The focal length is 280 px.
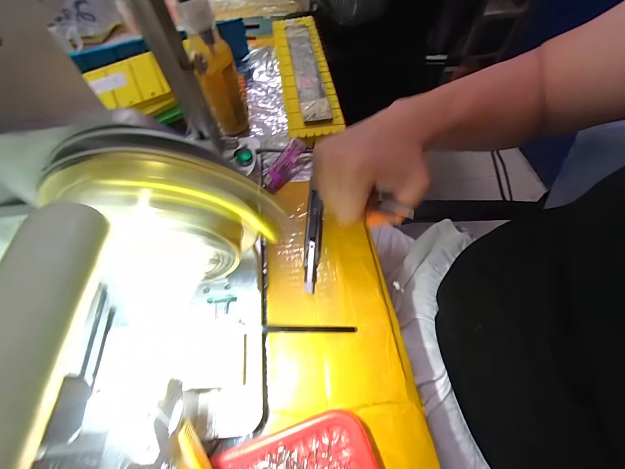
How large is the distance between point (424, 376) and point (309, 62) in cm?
48.7

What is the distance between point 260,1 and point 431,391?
2.674 feet

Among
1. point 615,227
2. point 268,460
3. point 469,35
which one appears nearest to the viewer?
point 268,460

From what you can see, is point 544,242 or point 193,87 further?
point 544,242

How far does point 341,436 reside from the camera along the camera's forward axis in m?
0.237

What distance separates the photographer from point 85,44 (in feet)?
1.897

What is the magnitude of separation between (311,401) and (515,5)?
5.557 ft

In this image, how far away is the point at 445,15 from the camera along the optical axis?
1.036 meters

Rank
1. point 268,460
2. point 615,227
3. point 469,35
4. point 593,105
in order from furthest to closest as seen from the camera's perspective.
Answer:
point 469,35 > point 615,227 > point 593,105 > point 268,460

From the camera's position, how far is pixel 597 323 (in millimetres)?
346

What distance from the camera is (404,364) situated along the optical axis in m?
0.269

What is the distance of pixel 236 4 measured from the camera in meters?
0.663

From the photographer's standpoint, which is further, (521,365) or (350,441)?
(521,365)

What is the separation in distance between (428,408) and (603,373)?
0.231 metres

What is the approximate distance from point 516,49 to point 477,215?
1.470 meters

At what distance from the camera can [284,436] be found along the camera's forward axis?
227 millimetres

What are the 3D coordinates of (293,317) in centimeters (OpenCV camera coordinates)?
(-1.9, 8.4, 28.7)

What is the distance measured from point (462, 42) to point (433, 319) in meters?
1.320

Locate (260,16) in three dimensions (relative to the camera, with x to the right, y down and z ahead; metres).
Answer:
(-0.117, -0.487, 0.633)

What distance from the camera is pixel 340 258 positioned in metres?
0.316

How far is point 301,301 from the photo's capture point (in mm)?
294

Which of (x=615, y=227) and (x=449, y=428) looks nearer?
(x=449, y=428)

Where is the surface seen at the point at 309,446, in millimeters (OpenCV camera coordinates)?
(-2, 174, 232)
